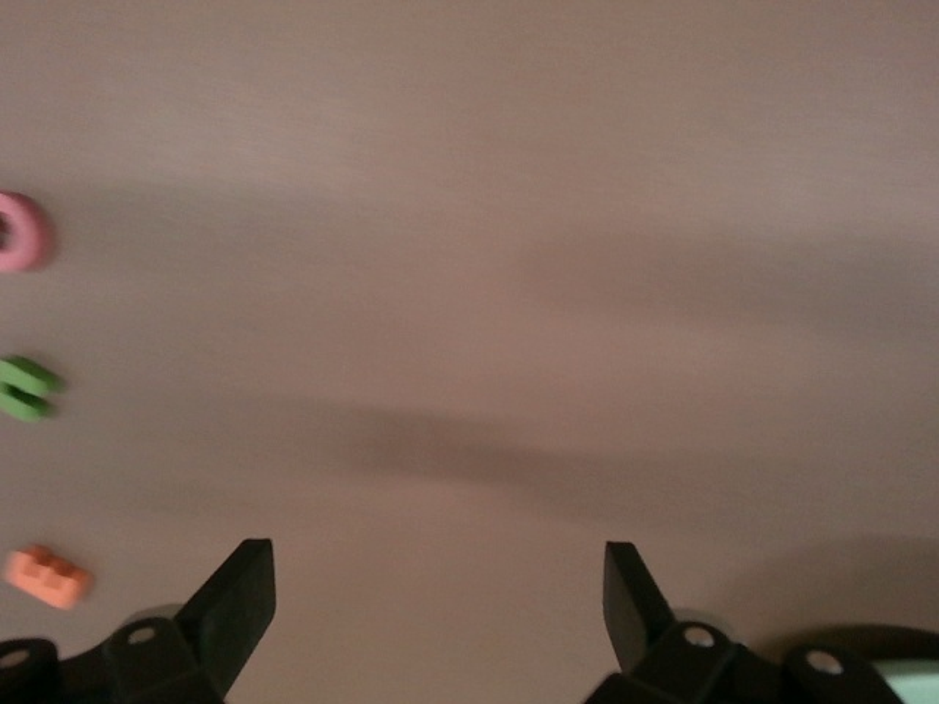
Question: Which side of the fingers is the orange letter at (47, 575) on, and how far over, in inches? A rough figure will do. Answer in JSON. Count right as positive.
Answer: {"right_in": -8}

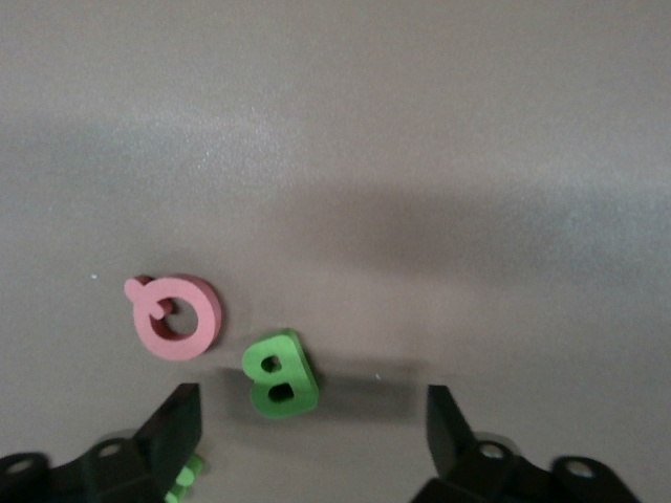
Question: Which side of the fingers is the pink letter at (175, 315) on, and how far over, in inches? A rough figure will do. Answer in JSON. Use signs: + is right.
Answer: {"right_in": -2}

